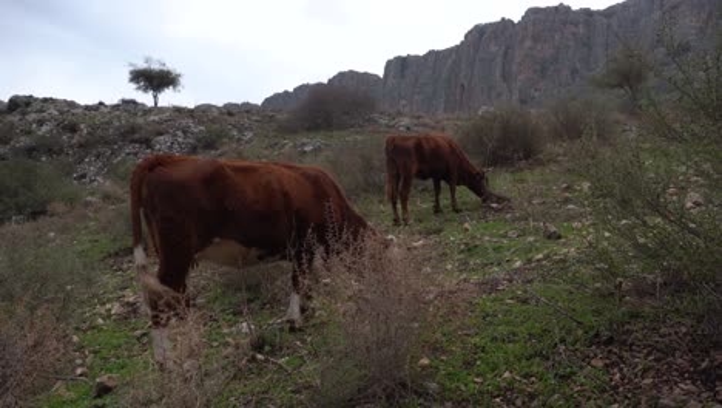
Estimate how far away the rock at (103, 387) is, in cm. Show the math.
Edge pixels: (93, 385), (117, 385)
Actual span ~ 17.7 cm
Span in the image = 117 - 93 = 24 px
Focal length ~ 640 px
Distance from the camera = focal length * actual span / span in the image = 640 * 17.7 / 24 = 472.0 cm
